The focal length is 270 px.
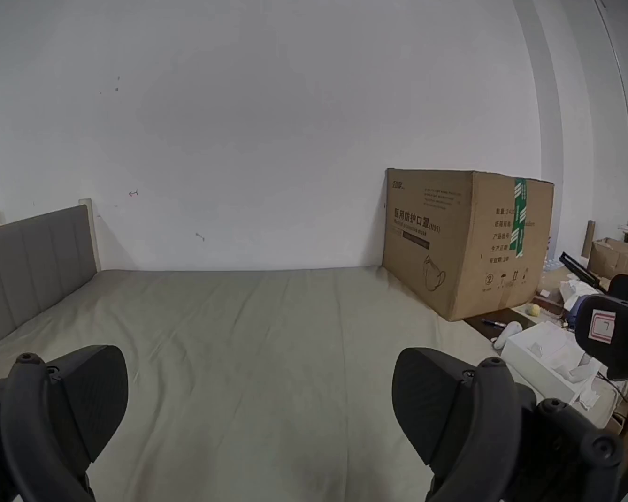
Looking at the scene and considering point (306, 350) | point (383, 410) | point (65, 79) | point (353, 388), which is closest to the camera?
point (383, 410)

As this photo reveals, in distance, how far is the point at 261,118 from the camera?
3.624 ft

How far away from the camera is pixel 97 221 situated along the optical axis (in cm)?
105.1

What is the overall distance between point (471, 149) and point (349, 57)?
2.845 feet

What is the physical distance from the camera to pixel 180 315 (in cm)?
79.9

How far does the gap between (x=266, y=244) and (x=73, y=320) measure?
906 millimetres

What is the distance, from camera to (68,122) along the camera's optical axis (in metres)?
0.859

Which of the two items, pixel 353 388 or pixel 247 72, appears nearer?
pixel 353 388

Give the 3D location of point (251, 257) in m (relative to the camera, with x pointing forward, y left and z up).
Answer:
(1.276, 0.303, -0.035)

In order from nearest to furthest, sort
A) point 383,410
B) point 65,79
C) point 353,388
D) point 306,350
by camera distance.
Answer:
point 383,410 → point 353,388 → point 306,350 → point 65,79

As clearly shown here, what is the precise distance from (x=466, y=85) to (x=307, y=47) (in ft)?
3.166

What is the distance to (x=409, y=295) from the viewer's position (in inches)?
41.45

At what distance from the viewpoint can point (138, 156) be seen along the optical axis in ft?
3.346

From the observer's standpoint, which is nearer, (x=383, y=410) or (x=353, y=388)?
(x=383, y=410)

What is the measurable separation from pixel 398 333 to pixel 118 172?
1378 mm

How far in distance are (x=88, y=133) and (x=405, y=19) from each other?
184.1 centimetres

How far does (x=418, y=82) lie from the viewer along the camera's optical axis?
1191 mm

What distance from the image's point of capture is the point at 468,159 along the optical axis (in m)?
1.361

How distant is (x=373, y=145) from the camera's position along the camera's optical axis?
4.085 ft

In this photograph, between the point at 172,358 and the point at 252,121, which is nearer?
the point at 172,358

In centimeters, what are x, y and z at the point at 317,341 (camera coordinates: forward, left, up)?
(74.3, -1.8, -25.8)

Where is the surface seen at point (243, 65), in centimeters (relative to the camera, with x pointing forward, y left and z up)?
(101.1, 29.6, 86.3)

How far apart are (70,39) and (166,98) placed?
823 millimetres
